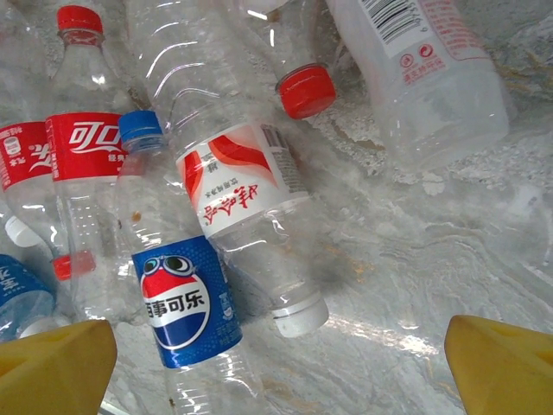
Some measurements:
Prompt: The red cap at (x=308, y=92) stays put; if you carried the blue cap at (x=136, y=123) there, would you move it right or left across the image?
Response: right

Prompt: Can you tell me which way the gripper should slide sideways to avoid the blue-labelled bottle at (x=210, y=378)?
Response: right

Prompt: As seen in the frame, should the red cap at (x=308, y=92) be carried up or down to reach the blue-labelled bottle?
Response: down

Prompt: In the picture, does the path from the blue cap at (x=136, y=123) to the blue-labelled bottle go down or up?
Response: down

